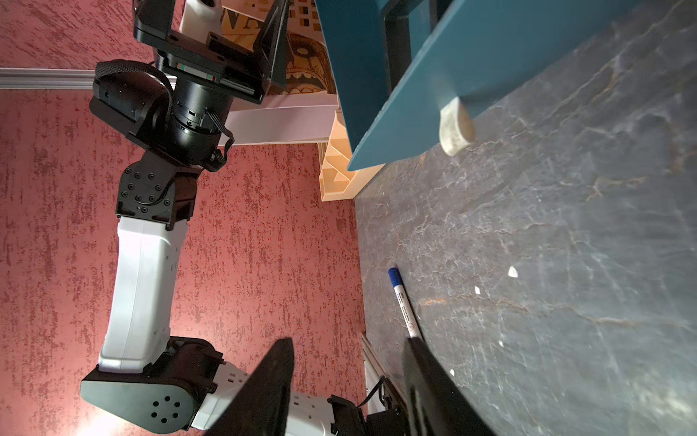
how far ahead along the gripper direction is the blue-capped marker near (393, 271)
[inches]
approx. 10.7 inches
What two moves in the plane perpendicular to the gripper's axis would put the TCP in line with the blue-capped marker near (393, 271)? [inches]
right by 3.3 inches, down by 7.1 inches
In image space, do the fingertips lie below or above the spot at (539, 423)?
above
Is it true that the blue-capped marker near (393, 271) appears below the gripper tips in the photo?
no
